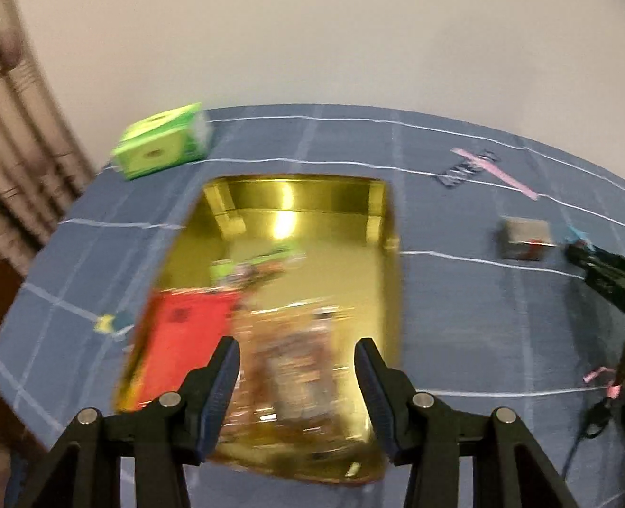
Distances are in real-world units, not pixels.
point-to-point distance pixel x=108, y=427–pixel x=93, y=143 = 0.872 meters
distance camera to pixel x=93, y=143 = 0.612 meters
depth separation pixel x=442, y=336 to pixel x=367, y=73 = 0.191 meters
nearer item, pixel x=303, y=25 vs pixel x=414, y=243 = pixel x=414, y=243
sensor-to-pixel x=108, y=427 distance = 0.057 meters
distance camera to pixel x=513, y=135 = 0.393 meters
